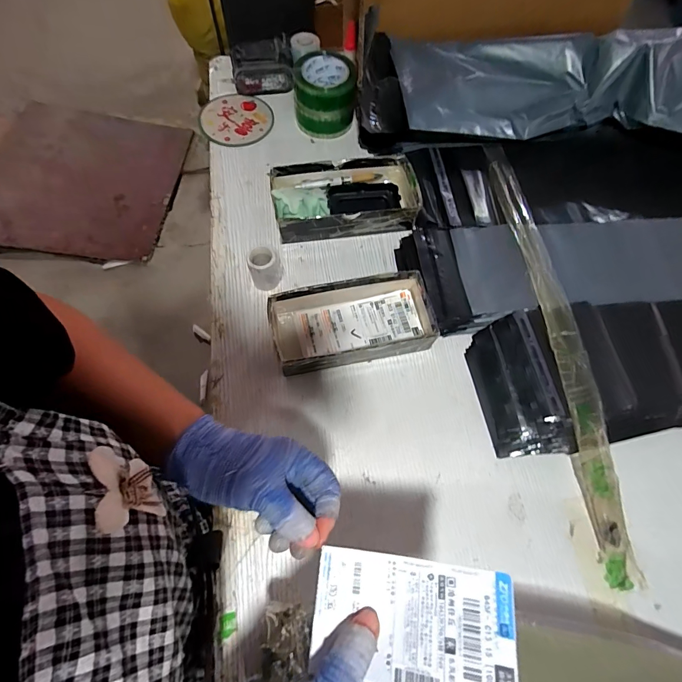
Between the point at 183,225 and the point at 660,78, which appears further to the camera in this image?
the point at 183,225

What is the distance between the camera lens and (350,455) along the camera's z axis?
49.1 cm

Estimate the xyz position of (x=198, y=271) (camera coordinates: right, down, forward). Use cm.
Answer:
(-54.6, -26.6, 147.3)

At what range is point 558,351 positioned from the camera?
51.9 cm

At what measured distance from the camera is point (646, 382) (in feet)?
1.720

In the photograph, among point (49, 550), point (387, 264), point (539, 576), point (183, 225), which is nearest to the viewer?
point (49, 550)

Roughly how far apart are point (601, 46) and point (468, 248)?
0.473 meters

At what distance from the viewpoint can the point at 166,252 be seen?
1.507m

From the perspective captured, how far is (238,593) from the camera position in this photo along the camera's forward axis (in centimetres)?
42.7

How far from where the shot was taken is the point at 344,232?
598 mm

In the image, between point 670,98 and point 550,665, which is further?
point 670,98

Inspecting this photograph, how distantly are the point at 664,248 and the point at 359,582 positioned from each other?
2.232 ft

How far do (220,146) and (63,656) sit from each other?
27.86 inches

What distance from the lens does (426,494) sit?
473mm

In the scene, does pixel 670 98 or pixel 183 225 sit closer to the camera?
pixel 670 98

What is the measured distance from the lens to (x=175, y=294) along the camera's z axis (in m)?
1.457

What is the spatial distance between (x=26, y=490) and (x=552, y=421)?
51.2 centimetres

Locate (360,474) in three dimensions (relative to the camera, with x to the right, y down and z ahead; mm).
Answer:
(24, 167, 481)

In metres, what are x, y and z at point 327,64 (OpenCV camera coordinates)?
(-0.023, -0.478, 0.664)

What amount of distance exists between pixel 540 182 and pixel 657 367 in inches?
17.33

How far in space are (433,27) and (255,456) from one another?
1057mm

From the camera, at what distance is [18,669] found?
155mm

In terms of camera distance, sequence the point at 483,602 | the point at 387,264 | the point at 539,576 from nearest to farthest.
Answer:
the point at 483,602 < the point at 539,576 < the point at 387,264
